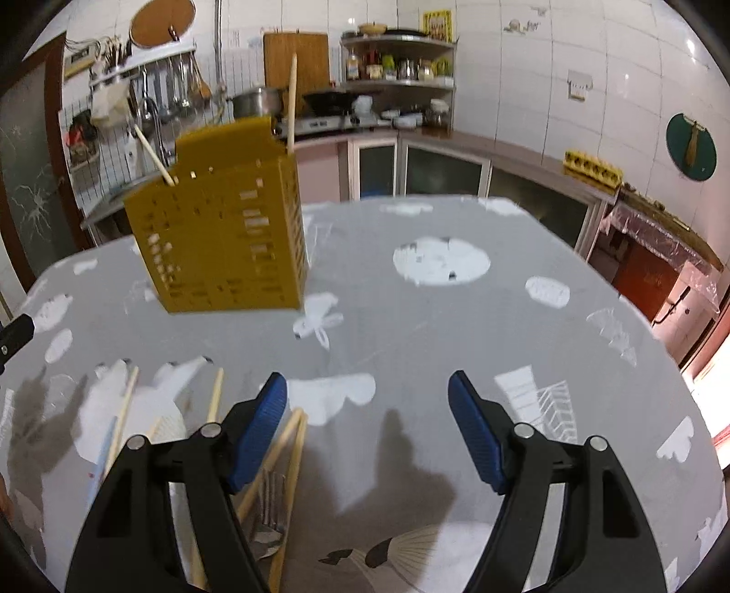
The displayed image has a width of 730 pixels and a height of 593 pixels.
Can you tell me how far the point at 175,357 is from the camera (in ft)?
0.65

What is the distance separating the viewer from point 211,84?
0.98 m

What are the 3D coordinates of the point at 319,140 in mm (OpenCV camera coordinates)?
(-203, -687, 1067)

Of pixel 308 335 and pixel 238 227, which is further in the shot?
pixel 308 335

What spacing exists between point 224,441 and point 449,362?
16.8cm

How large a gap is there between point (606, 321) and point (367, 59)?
1.94 metres

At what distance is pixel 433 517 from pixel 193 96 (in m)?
1.69

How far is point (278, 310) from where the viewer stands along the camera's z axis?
24.6 centimetres

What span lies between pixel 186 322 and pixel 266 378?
0.12 metres

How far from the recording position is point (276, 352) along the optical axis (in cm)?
20.9

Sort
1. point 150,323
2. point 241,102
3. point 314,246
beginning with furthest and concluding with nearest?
point 241,102 > point 314,246 > point 150,323

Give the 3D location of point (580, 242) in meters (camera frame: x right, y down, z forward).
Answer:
(0.828, -0.221, 0.839)

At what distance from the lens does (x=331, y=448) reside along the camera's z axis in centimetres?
15.2

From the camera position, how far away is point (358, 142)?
3.950 feet

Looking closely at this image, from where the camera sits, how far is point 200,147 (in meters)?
0.21

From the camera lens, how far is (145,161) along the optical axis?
3.220ft

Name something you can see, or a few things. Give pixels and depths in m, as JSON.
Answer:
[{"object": "yellow perforated utensil holder", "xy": [219, 232], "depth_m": 0.197}]

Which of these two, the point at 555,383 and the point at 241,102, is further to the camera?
the point at 241,102
